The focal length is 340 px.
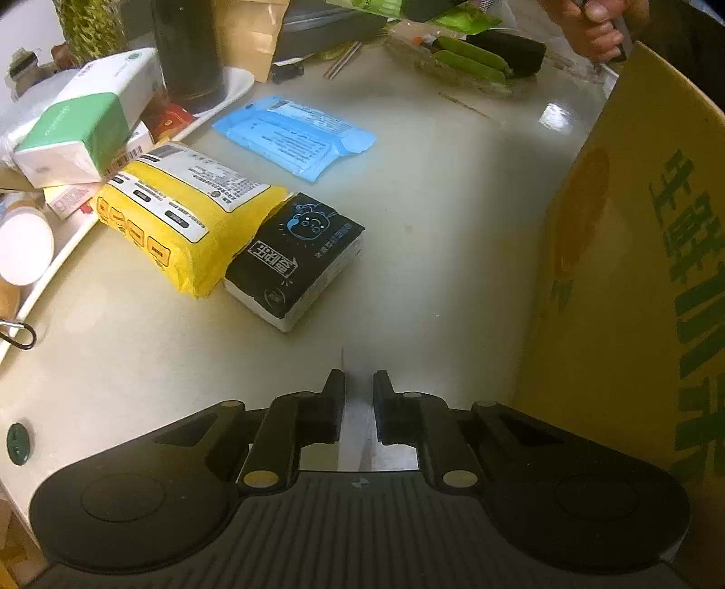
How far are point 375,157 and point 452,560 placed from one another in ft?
0.894

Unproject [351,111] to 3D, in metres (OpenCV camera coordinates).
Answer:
(-0.008, -0.188, 0.294)

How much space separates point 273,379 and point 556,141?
39.1 centimetres

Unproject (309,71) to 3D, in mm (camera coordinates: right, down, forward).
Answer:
(-62, -282, 338)

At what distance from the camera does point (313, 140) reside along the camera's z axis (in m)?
0.242

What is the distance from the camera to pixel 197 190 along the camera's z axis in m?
0.171

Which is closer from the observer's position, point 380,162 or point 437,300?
point 437,300

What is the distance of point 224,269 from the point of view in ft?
0.553

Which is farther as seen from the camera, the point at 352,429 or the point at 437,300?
the point at 437,300

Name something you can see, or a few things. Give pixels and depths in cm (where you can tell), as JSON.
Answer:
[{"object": "thin white sheet", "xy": [358, 435], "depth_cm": 16.0}, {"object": "table", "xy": [453, 236], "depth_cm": 22.6}, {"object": "black tissue pack", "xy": [299, 258], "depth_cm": 17.3}, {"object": "cardboard box wall", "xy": [635, 272]}]

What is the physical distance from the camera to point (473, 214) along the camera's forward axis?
23.9 cm

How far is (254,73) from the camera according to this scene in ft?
1.016

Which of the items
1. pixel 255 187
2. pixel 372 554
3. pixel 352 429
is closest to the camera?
pixel 372 554

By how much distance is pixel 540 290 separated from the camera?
0.202 meters

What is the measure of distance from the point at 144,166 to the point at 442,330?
223 millimetres

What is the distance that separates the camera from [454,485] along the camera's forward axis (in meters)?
0.057

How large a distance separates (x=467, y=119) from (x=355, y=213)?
194 mm

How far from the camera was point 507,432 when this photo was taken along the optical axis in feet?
0.251
